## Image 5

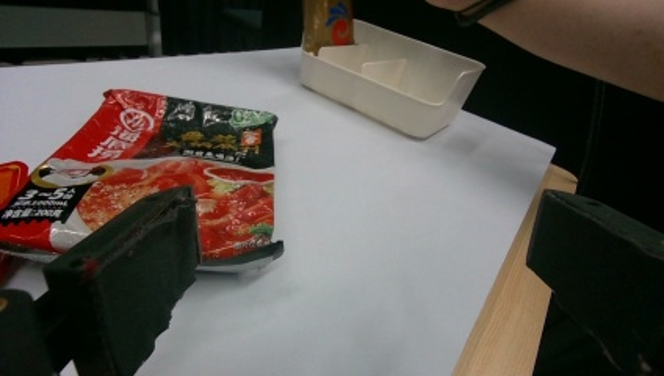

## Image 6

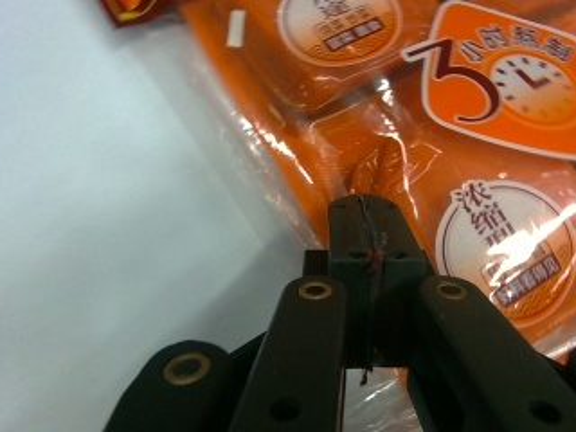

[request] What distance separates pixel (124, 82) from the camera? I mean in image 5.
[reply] It's about 387 millimetres away.
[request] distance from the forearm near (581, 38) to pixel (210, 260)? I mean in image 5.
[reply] 358 millimetres
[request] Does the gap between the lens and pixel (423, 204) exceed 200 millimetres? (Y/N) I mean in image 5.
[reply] Y
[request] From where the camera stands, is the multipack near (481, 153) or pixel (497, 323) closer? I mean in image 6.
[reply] Closer: pixel (497, 323)
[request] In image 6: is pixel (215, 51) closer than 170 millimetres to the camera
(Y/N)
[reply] Y
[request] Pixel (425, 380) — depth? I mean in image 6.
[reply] Roughly 70 millimetres from the viewpoint.
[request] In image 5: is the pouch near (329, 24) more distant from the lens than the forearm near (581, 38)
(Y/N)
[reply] Y
